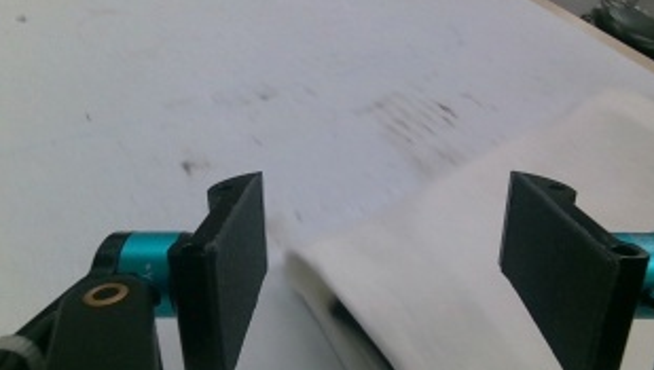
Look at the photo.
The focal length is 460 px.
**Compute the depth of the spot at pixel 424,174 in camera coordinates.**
Close to 26.1 centimeters.

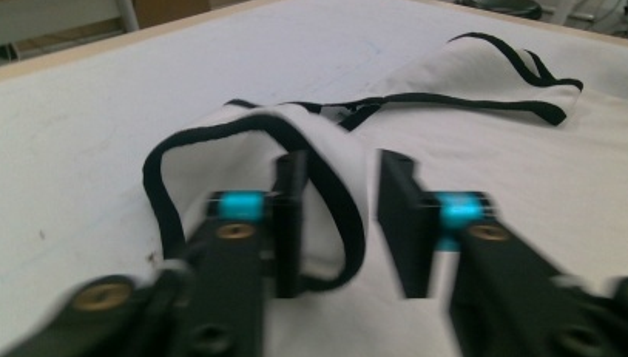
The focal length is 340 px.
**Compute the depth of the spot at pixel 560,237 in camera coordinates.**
Close to 16.7 centimeters.

